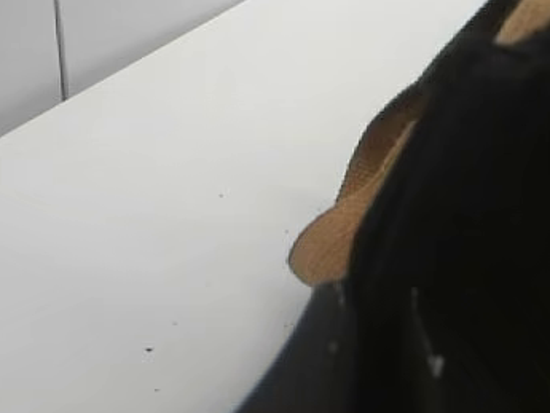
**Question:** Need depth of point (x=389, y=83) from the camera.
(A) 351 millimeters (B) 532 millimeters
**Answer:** B

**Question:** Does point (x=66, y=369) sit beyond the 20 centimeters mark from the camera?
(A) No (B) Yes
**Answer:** B

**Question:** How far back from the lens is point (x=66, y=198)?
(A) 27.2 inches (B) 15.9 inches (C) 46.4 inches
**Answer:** B

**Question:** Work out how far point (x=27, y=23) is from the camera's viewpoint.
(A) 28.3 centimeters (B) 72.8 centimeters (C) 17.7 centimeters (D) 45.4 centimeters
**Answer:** D

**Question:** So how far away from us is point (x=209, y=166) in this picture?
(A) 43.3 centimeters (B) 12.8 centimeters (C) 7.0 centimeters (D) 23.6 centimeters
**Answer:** A

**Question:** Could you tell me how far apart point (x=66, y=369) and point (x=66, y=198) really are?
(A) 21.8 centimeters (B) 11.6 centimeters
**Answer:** B

